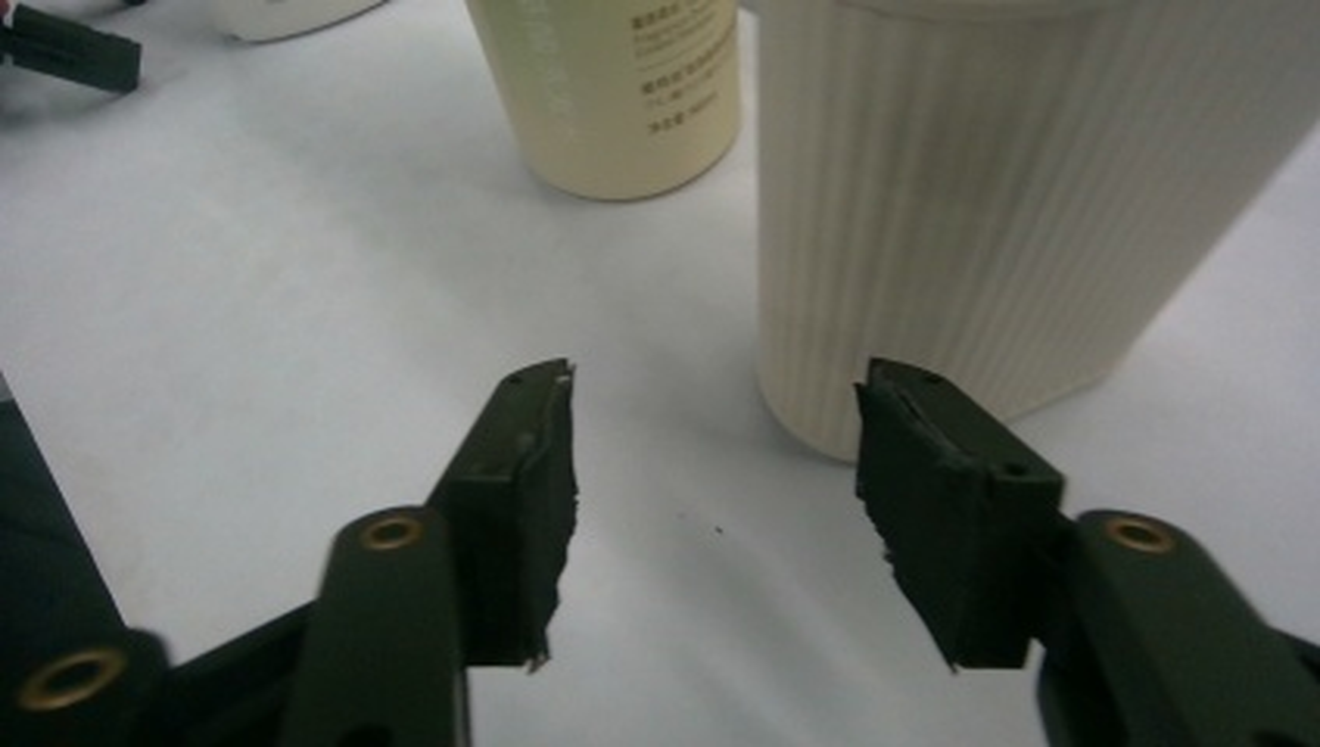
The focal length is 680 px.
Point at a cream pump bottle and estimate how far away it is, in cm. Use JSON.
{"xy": [611, 70], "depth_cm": 17.8}
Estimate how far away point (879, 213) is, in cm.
10.4
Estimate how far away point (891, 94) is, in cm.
8.9
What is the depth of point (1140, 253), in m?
0.125
